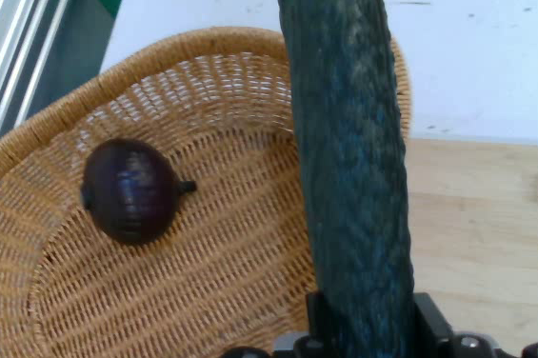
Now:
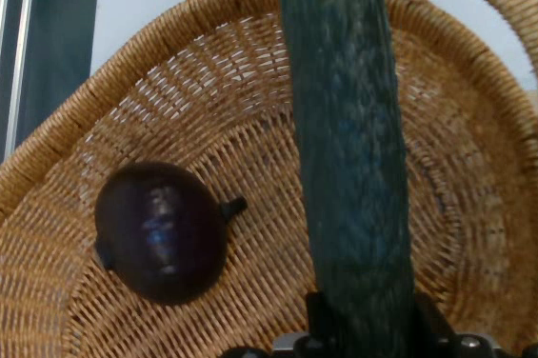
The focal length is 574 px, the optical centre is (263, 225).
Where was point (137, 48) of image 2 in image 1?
[139, 60]
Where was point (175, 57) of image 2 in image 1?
[164, 73]
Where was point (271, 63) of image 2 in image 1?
[231, 92]
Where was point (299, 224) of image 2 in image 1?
[232, 206]
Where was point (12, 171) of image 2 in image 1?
[29, 130]
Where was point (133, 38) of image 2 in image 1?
[137, 53]
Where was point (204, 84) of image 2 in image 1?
[181, 98]
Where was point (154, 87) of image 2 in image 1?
[145, 92]
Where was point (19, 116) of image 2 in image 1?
[32, 107]
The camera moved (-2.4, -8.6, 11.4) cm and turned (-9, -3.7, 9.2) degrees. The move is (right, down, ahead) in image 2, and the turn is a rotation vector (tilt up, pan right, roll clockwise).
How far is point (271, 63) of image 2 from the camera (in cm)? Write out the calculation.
Same point in image 1: (231, 92)
Lens distortion: small
With the camera's turn undone = (231, 92) rotated by (9, 3.7, -9.2) degrees = (238, -2)
Shift in y = -2 − 63 = -65 px
Pixels from centre = -2 − 225 = -227 px
Depth = (focal length × move down − pixels from centre × move ahead) / shift = (574 × (-8.6) − (-227) × 11.4) / (-65) = (-4936.4 − (-2587.8)) / (-65) = -2348.6 / (-65) = 36.1 cm
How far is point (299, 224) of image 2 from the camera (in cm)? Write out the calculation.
Same point in image 1: (232, 206)
Lens distortion: small
With the camera's turn undone = (232, 206) rotated by (9, 3.7, -9.2) degrees = (259, 117)
Shift in y = 117 − 224 = -107 px
Pixels from centre = 117 − 225 = -108 px
Depth = (focal length × move down − pixels from centre × move ahead) / shift = (574 × (-8.6) − (-108) × 11.4) / (-107) = (-4936.4 − (-1231.2)) / (-107) = -3705.2 / (-107) = 34.6 cm
